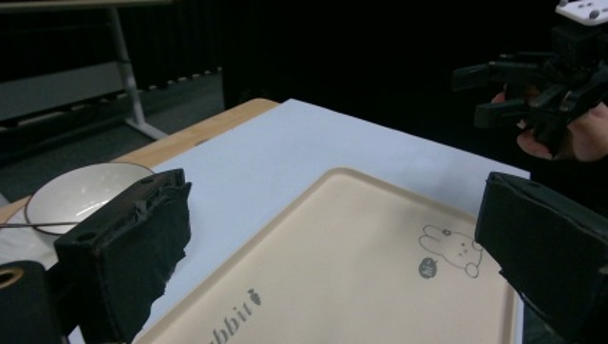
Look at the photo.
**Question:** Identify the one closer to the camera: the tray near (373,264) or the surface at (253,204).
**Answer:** tray near (373,264)

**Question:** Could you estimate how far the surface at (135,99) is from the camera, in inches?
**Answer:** 67.7

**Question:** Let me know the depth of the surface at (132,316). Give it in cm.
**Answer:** 6.7

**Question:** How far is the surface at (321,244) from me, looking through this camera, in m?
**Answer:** 0.367

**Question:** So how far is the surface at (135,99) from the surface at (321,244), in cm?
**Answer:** 172.8

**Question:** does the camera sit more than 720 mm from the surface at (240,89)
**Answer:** Yes.

